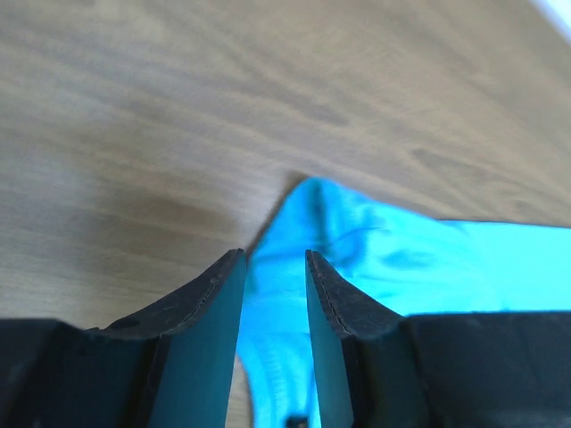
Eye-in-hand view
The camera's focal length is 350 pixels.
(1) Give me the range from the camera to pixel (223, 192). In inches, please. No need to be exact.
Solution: 7 inches
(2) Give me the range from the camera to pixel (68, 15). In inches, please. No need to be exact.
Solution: 6 inches
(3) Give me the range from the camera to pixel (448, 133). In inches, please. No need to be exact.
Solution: 9 inches
